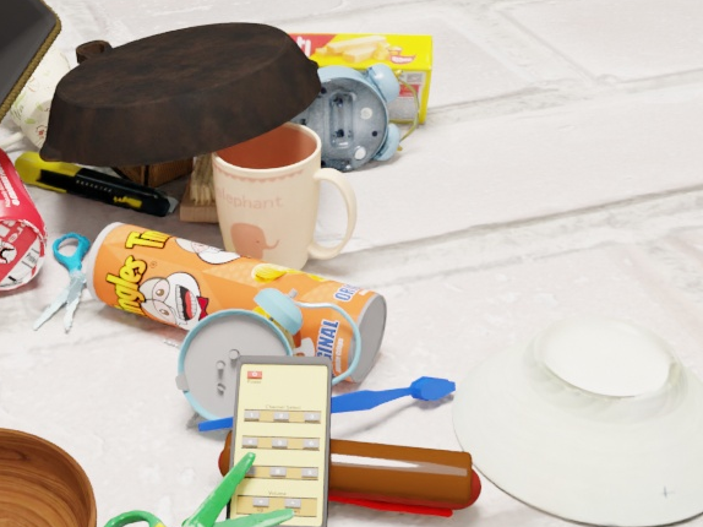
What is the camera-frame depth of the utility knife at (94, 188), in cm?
97.8
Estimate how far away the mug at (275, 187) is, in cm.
85.9
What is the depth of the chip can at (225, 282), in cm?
79.7
